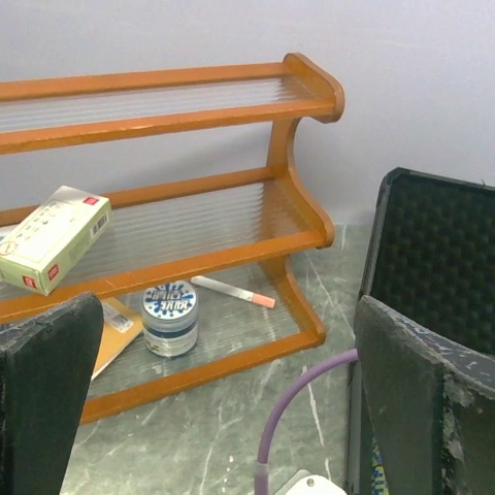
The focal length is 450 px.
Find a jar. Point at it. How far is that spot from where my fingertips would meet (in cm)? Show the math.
Where the fingertips would meet: pixel (227, 302), depth ≈ 14.9 cm
Jar: pixel (169, 317), depth ≈ 47.5 cm
Ahead = object depth − fingertip depth = 47.5 − 14.9 = 32.6 cm
Right of the fingertips ≈ -7.5 cm
Down from the fingertips ≈ 5.4 cm
Straight-line distance = √(ahead² + right² + down²) = √(32.6² + (-7.5)² + 5.4²) = 33.9 cm
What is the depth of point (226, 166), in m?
0.675
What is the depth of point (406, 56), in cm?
58.7
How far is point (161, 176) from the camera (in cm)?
67.6
